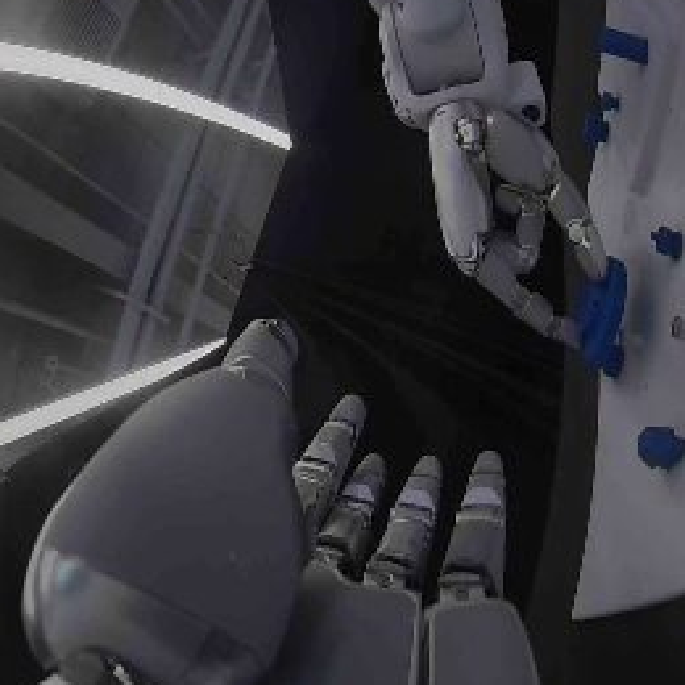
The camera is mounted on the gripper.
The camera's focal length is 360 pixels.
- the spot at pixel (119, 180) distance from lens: 2.0 metres.
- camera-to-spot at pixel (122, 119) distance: 1.9 metres.
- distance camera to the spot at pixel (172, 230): 2.4 metres.
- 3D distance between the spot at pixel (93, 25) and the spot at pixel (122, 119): 0.6 metres.
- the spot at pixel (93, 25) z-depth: 1.6 metres.
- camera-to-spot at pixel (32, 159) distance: 1.4 metres.
